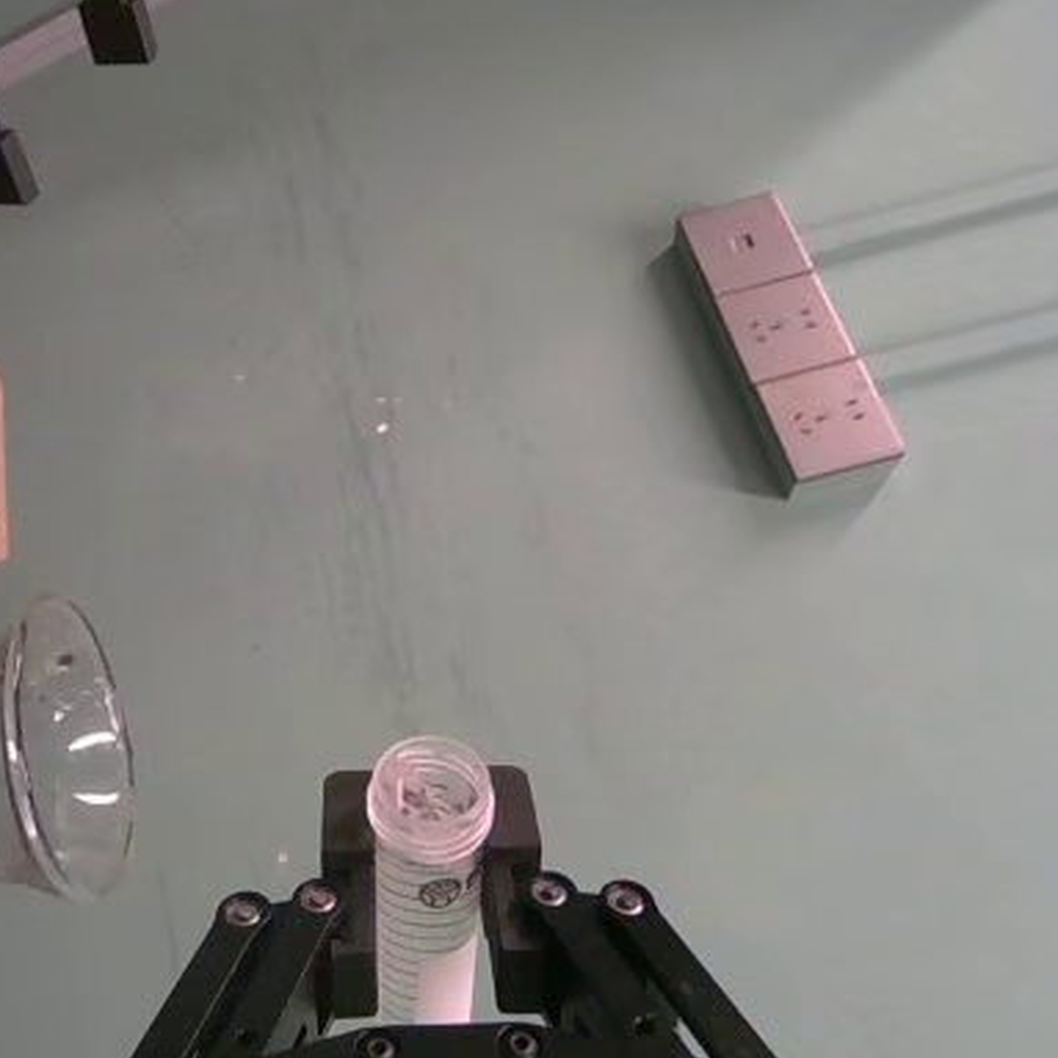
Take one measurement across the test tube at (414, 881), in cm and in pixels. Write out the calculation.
True size ≈ 1.4 cm
Endpoints: (377, 881), (479, 881)
Size in the image = 479 - 377 = 102 px
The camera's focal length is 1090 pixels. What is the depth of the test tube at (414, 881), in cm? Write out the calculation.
Distance = focal length * true size / size in the image = 1090 * 1.4 / 102 = 15.0 cm
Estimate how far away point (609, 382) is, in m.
0.877
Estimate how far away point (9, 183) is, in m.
0.256
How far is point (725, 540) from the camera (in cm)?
80.6
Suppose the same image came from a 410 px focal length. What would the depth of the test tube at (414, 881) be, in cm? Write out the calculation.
Distance = focal length * true size / size in the image = 410 * 1.4 / 102 = 5.6 cm
